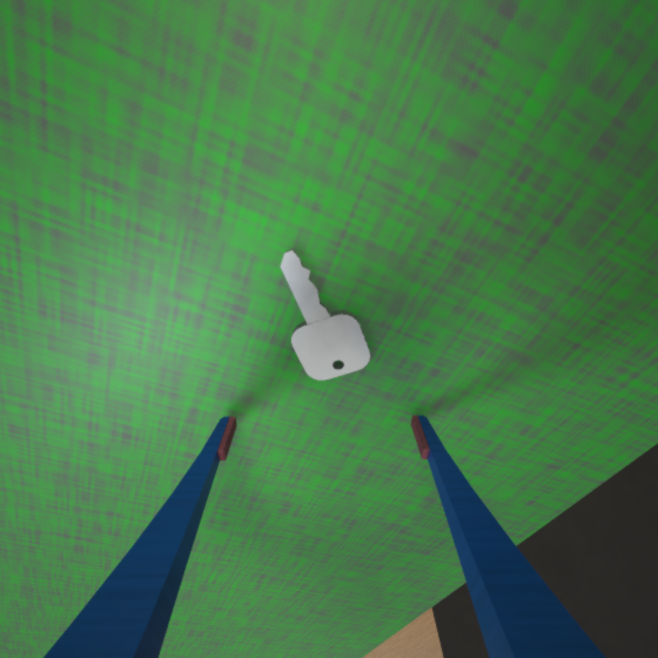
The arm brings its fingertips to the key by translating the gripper 0.000m left, 0.042m up and 0.003m back.
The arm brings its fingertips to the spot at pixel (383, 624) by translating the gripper 0.042m right, 0.211m down and 0.008m forward.
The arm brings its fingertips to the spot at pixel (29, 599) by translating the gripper 0.188m left, 0.158m down and 0.006m forward.
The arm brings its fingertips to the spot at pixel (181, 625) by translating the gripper 0.104m left, 0.205m down and 0.008m forward.
